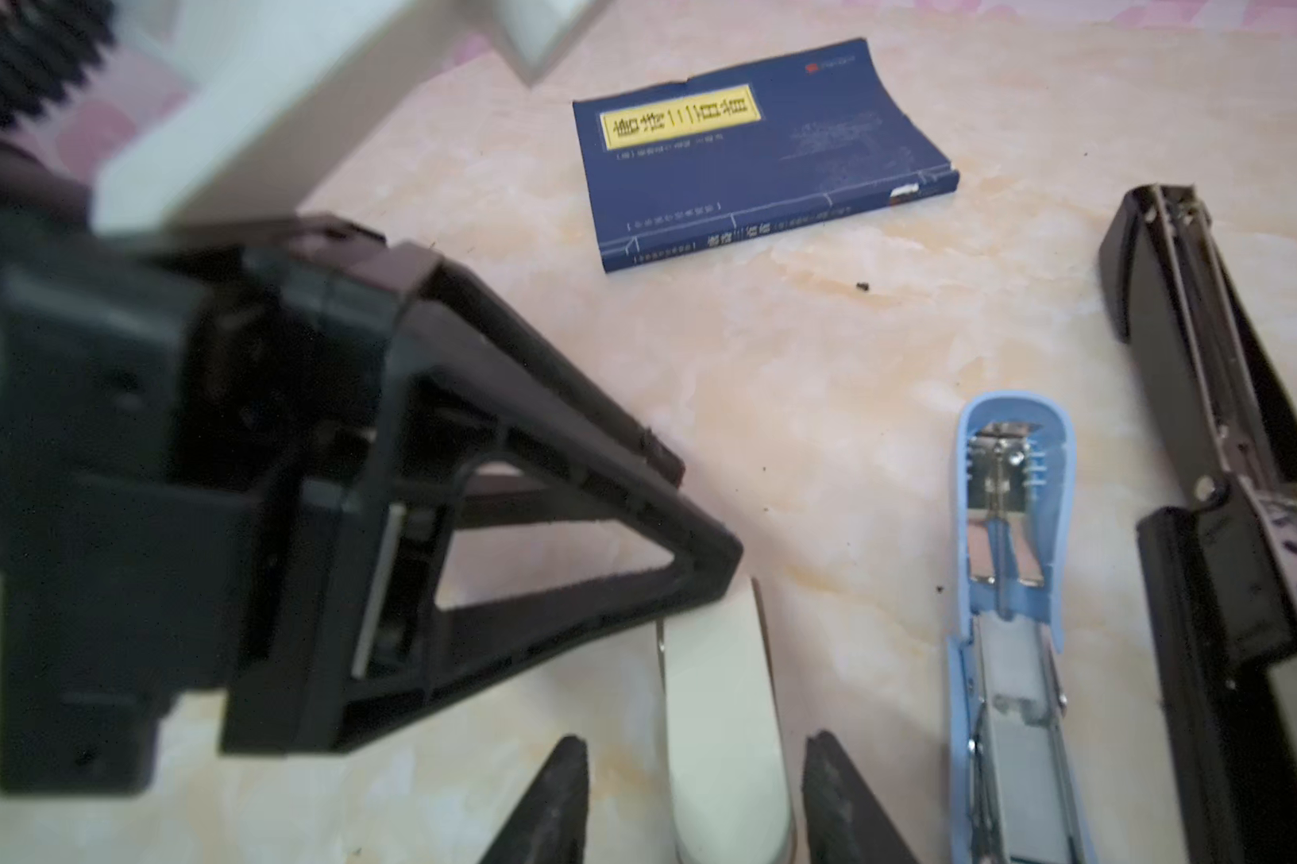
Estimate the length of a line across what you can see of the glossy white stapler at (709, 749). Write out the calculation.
Real size ≈ 2.2 cm
Opposite edges: (666, 756), (781, 740)
Apparent size = √((781 − 666)² + (756 − 740)²) = 116 px
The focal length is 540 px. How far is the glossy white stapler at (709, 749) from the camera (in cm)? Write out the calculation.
Depth = focal length × real size / apparent size = 540 × 2.2 / 116 = 10.2 cm
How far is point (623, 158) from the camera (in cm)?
30.1
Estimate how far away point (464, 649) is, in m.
0.10
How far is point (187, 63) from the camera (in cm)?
7.3
